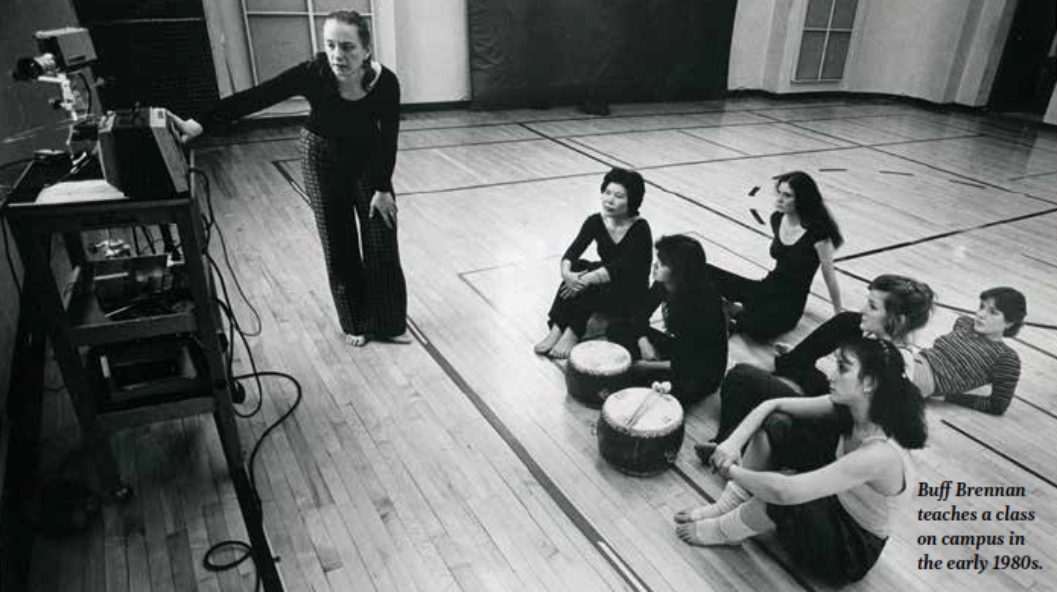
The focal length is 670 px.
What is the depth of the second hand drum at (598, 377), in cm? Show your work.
Endpoints: (565, 364), (632, 364)
Real span ≈ 28.5 cm
Span in the image = 632 − 565 = 67 px
Distance = focal length × real span / span in the image = 670 × 28.5 / 67 = 285.0 cm
